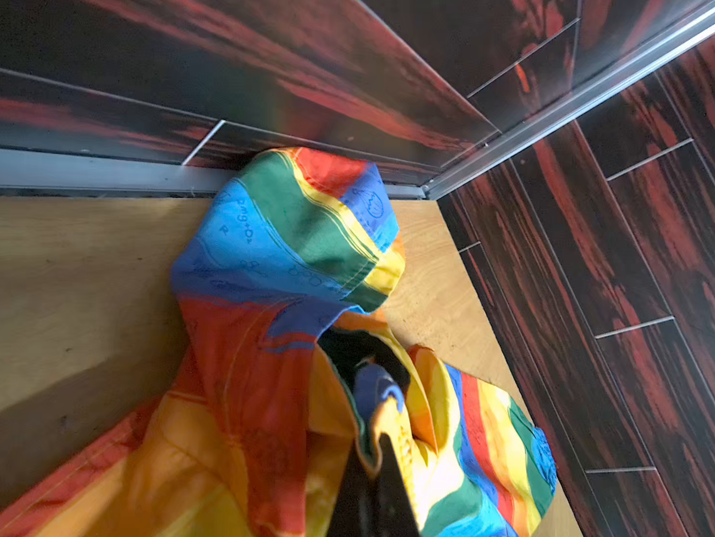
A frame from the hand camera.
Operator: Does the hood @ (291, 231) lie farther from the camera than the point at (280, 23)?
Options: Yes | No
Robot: Yes
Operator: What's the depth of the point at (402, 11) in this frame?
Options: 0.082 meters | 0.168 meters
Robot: 0.168 meters
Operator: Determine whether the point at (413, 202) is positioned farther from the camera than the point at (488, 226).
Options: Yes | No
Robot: No
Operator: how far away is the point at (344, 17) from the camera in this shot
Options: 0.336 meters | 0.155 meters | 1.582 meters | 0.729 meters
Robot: 0.155 meters
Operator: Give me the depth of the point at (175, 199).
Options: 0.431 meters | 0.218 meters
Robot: 0.218 meters
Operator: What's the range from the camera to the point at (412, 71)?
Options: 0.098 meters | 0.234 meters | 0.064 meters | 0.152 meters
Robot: 0.234 meters
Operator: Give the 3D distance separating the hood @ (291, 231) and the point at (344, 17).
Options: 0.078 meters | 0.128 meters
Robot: 0.128 meters
